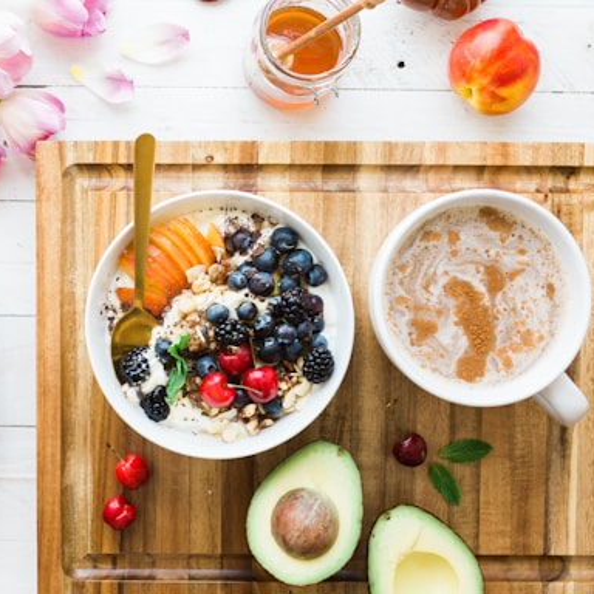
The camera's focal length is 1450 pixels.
(1) Is distance camera to the bowl of berries @ (225,327) smaller than 50 cm?
A. No
B. Yes
Solution: A
(2) At what distance from the camera does the gold spoon appear?
A. 136.0 cm
B. 85.0 cm
Solution: B
(3) distance the white mug @ (554,347) and the gold spoon @ (141,214)
A. 55.2 cm
B. 12.8 cm
C. 6.2 cm
D. 26.6 cm
Solution: D
(4) how far away is the avocado half @ (307,515) from the white bowl @ (209,441)
A. 15.7 cm
B. 3.6 cm
C. 1.7 cm
D. 7.5 cm
Solution: D
(5) I want to know how far the point at (520,78) is from the bowl of berries @ (225,327).
A. 6.5 cm
B. 27.8 cm
C. 13.4 cm
D. 3.1 cm
Solution: B
